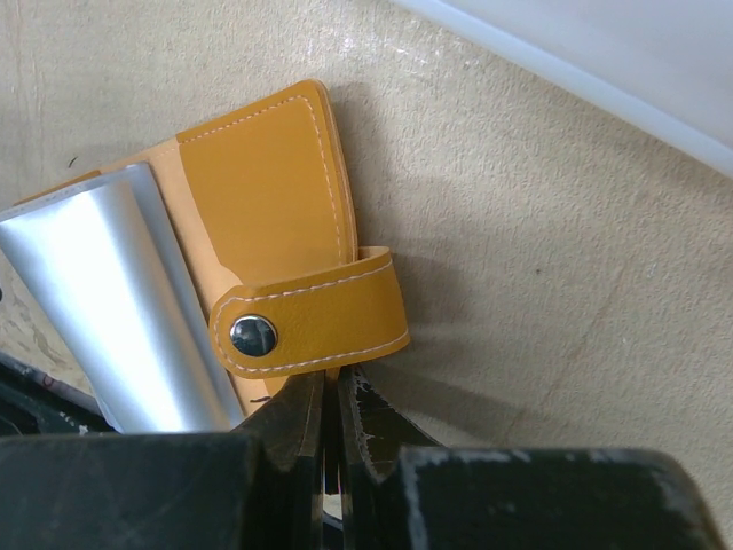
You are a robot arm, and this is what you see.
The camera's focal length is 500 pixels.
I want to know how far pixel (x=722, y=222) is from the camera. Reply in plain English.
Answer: 9.9 cm or so.
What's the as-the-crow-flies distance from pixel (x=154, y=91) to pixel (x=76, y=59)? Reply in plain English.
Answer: I'd say 3.6 cm.
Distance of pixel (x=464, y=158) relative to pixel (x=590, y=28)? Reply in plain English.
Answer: Best guess: 5.0 cm.
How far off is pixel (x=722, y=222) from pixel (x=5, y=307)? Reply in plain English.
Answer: Close to 28.7 cm.
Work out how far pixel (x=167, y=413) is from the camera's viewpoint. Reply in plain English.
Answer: It's 16.0 cm away.
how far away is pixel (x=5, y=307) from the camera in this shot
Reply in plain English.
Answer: 23.7 cm or so.
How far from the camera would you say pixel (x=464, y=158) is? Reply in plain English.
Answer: I'd estimate 11.6 cm.
